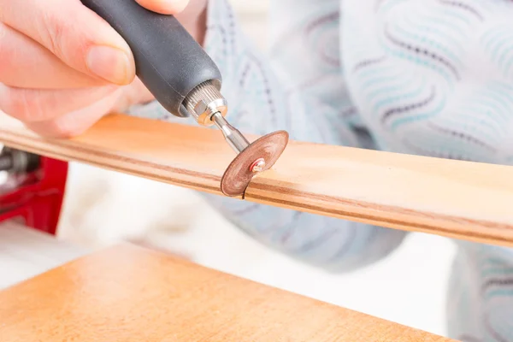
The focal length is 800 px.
Q1. distance camera the cutting disc at 248,159
Report lengths in metres.
A1. approx. 0.210 meters

Q2. Please estimate the real-world length of the cutting disc at 248,159, taking its longest visible dimension. Report lengths in metres.
A2. approx. 0.023 meters

